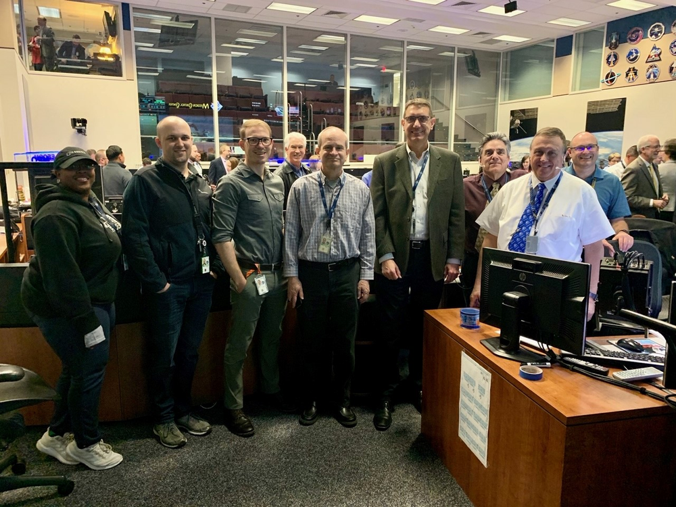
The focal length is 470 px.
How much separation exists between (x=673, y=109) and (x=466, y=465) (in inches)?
367

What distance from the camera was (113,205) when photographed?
165 inches

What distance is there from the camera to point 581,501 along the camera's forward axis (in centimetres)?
139

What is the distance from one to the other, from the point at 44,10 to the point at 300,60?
4.78 metres

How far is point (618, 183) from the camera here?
2.96 meters

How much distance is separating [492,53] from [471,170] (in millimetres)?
3124

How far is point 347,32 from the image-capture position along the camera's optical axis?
33.5 feet

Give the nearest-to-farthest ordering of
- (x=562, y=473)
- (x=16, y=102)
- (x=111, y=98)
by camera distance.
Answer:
(x=562, y=473), (x=16, y=102), (x=111, y=98)

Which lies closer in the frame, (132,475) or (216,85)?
(132,475)

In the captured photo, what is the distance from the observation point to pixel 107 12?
8.33 metres

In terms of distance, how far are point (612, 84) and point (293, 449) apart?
1023cm

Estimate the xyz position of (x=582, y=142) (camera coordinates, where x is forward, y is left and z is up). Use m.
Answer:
(2.98, -1.54, 0.70)

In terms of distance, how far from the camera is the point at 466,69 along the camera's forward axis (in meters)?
11.8

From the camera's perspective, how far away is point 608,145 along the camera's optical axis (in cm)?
973

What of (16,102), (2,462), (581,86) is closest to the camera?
(2,462)

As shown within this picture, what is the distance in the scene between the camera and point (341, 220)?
8.02 feet

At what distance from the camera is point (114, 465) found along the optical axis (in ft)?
7.29

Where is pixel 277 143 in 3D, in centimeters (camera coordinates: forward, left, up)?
(1046, 134, 243)

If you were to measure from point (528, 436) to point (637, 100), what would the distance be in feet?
32.3

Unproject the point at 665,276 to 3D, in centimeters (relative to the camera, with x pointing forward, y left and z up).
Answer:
(403, -279, -19)

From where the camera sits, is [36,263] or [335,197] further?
[335,197]

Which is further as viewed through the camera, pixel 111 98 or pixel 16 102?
pixel 111 98

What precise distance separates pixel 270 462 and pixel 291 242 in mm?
1081
